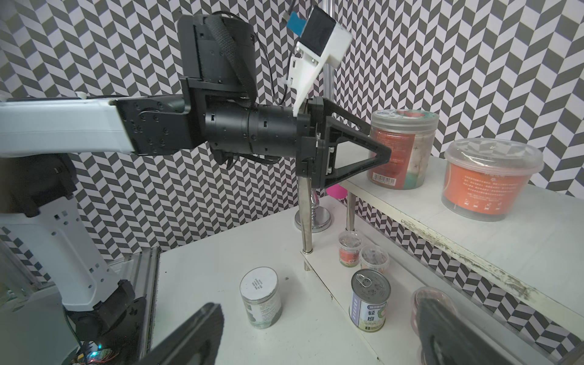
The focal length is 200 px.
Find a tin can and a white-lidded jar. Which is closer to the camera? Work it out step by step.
Tin can: pixel (370, 284), depth ≈ 39.4 cm
White-lidded jar: pixel (404, 128), depth ≈ 24.3 cm
Depths: 24.3 < 39.4
Closer: white-lidded jar
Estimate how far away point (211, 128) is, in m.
0.225
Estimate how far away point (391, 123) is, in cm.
24.7
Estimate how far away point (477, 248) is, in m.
0.183
